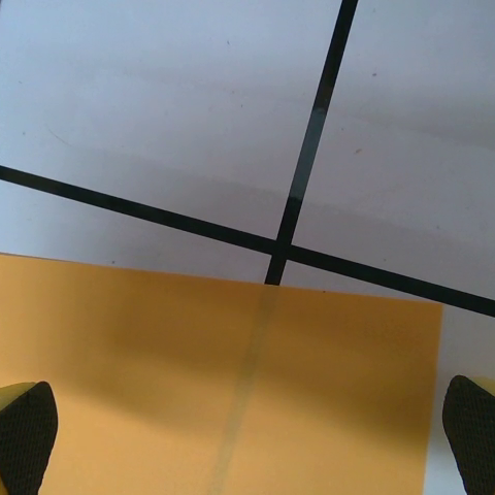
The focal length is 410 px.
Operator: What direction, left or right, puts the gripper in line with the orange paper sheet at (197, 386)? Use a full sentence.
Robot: The orange paper sheet at (197, 386) lies to the gripper's left.
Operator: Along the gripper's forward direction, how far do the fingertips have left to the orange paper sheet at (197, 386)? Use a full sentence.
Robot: Only counting the approach direction, the orange paper sheet at (197, 386) is forward of the fingertip plane by 1.4 centimetres.
